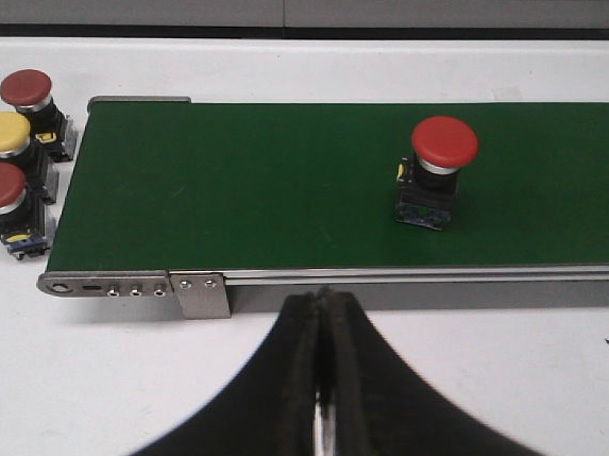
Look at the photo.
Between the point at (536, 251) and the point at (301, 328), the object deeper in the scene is the point at (536, 251).
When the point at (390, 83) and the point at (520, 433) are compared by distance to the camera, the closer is the point at (520, 433).
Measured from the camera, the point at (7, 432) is 34 centimetres away.
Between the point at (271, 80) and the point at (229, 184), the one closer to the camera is the point at (229, 184).
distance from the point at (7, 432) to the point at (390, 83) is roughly 43 centimetres
